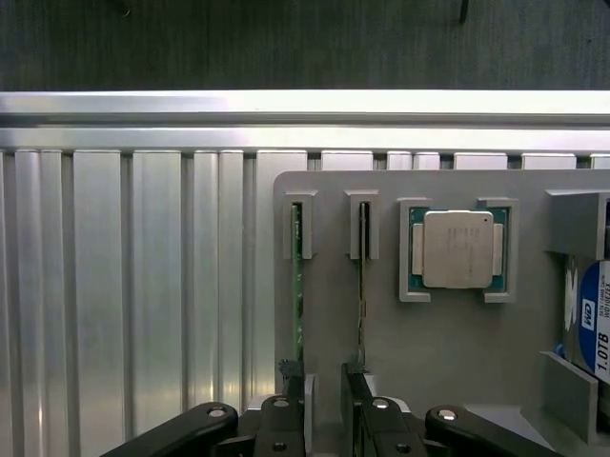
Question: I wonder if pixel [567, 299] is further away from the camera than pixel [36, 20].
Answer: No.

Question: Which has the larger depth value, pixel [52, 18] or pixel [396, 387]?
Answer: Pixel [52, 18] sits farther back.

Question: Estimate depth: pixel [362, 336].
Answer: Roughly 0.218 meters from the viewpoint.

